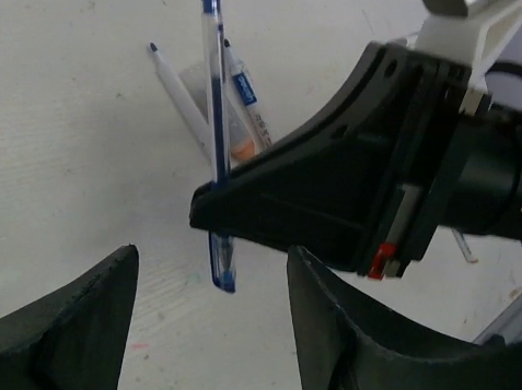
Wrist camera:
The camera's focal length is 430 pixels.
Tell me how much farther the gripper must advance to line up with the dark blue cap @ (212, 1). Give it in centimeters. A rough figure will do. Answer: 9 centimeters
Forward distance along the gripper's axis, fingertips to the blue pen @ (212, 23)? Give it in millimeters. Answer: 86 millimeters
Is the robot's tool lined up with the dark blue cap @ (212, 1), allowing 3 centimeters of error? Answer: no
